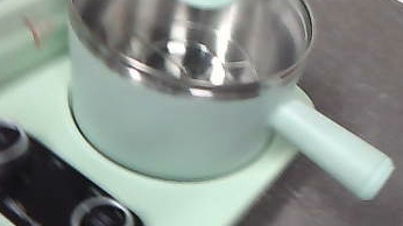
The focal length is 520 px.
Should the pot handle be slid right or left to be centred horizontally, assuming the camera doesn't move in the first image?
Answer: left
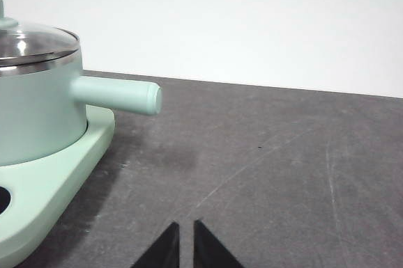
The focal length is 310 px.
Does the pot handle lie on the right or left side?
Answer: left
